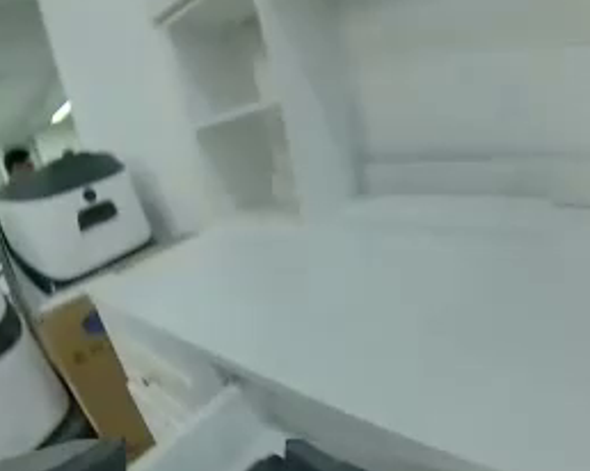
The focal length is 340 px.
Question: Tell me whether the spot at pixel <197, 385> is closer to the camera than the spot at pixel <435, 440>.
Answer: no

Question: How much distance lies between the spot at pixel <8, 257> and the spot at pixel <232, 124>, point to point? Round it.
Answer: 97 centimetres

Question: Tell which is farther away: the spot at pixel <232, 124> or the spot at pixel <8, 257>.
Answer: the spot at pixel <8, 257>

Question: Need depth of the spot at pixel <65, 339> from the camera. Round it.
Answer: 74 centimetres

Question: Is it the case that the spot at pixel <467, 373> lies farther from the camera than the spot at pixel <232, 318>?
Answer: no

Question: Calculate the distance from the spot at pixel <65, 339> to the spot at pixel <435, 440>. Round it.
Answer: 88 centimetres

